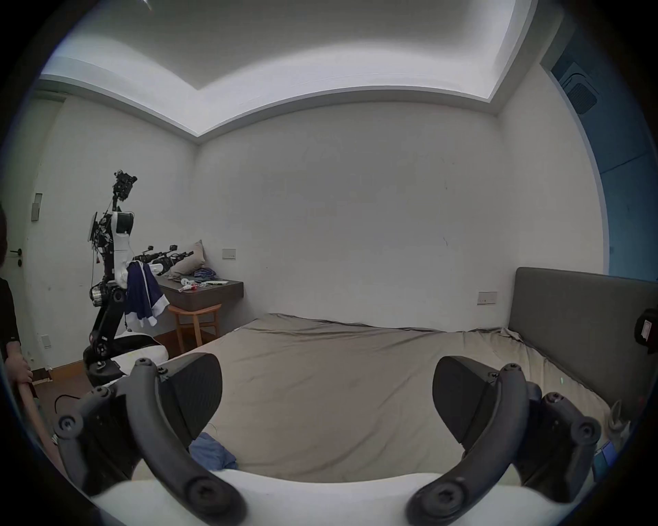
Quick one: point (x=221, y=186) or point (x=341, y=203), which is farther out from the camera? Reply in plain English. Point (x=221, y=186) is farther.
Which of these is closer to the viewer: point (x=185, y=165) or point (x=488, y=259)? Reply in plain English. That's point (x=488, y=259).
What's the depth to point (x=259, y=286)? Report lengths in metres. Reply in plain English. Depth: 1.61 metres.
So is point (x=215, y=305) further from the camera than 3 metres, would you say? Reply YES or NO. NO
